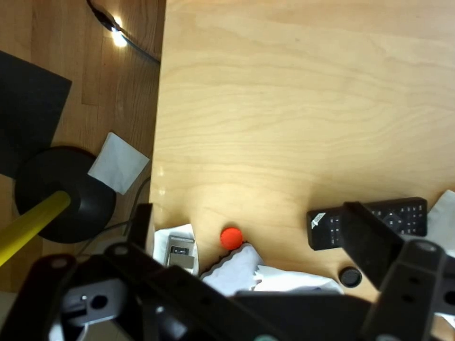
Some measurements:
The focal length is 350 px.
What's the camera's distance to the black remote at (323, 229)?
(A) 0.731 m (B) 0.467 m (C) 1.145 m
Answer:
(B)
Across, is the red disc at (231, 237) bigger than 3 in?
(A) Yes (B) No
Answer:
(B)
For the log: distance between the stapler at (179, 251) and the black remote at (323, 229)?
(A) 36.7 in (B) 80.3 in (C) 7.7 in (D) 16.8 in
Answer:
(C)
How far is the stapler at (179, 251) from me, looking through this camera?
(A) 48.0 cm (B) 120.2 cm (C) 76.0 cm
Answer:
(A)
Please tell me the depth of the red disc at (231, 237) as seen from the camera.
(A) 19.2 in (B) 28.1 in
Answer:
(A)
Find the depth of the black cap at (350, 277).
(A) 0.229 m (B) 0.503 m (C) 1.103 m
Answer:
(B)
